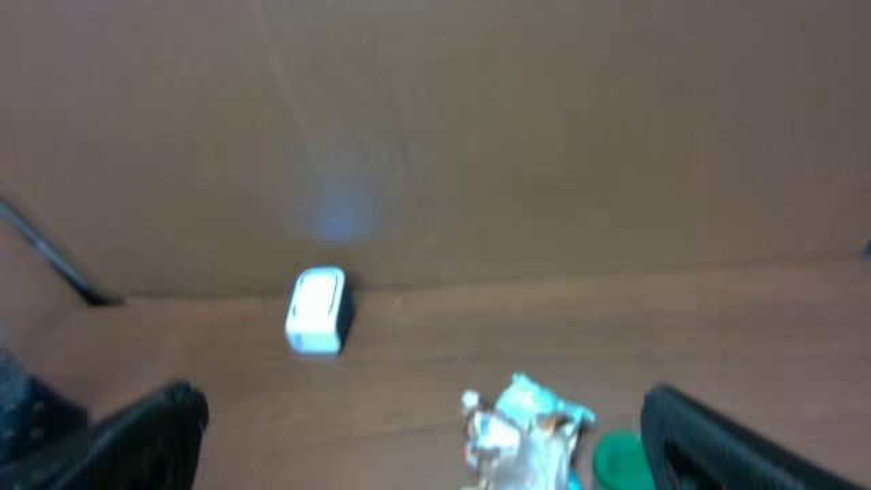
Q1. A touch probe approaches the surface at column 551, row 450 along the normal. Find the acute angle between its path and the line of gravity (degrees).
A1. 26

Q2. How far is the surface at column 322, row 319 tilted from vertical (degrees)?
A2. 73

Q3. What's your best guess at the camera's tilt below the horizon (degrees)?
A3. 38

